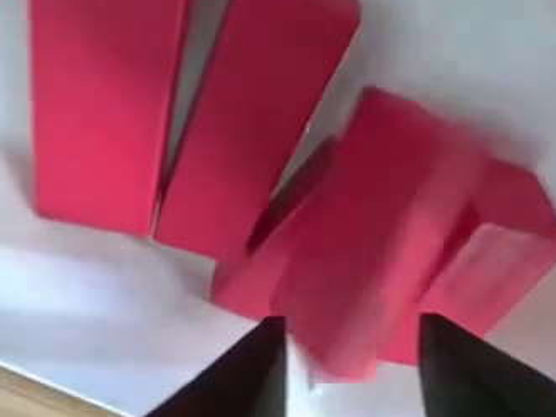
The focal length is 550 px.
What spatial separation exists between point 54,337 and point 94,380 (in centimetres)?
1.4

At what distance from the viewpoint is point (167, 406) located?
69 millimetres

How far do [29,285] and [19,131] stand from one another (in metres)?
0.042

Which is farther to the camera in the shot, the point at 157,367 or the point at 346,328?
the point at 157,367

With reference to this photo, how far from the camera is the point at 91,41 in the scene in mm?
112

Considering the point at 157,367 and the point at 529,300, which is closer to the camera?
the point at 157,367

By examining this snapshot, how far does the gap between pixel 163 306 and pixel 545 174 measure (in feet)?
0.377

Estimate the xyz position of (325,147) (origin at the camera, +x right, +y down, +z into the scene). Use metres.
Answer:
(0.012, -0.015, 0.139)

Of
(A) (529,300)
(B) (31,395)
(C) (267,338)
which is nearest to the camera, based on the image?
(C) (267,338)

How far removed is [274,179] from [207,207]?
1.9 centimetres

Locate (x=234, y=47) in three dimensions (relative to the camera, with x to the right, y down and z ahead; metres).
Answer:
(-0.009, -0.033, 0.114)

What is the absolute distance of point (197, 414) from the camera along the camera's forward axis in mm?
66

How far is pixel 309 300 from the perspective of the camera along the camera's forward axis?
0.124m

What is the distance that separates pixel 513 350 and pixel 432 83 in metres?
0.084

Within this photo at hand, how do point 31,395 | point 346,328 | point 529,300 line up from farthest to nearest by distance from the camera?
point 31,395 → point 529,300 → point 346,328

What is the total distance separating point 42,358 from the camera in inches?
4.72

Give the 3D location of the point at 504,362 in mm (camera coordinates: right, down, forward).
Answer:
(34, 23, 79)

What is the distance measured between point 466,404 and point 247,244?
0.274 feet

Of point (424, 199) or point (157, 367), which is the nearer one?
point (424, 199)

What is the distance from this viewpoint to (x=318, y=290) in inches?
4.85

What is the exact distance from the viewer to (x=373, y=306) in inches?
4.63

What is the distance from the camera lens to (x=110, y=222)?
14.3 centimetres

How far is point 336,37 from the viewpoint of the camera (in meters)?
0.114
